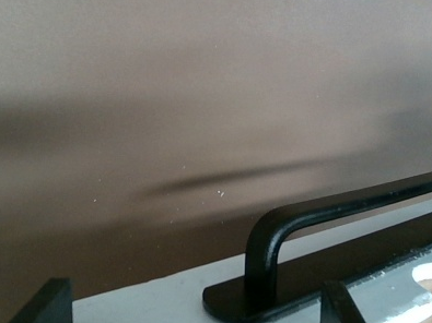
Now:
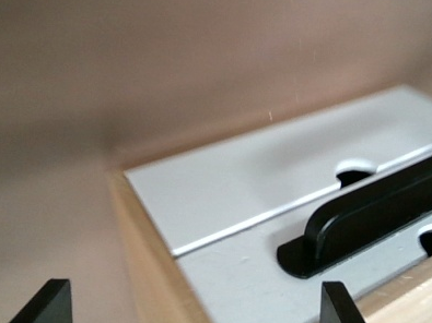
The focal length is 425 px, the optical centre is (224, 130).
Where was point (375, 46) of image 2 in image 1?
hidden
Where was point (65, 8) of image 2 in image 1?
out of view
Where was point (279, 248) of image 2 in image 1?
moved
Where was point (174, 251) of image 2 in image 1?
out of view
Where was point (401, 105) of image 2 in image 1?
out of view
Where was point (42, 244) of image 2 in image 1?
out of view
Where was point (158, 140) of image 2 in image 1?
out of view
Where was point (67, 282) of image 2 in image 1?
on the gripper
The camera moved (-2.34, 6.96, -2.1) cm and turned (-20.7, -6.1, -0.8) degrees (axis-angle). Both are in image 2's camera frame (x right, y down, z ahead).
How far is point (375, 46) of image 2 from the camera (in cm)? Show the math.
Match in image 1: hidden, so can't triangulate
Depth by eye ~ 45.7 cm
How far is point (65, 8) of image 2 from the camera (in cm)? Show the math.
Match in image 1: out of view, so can't triangulate
Depth by eye ~ 28.0 cm
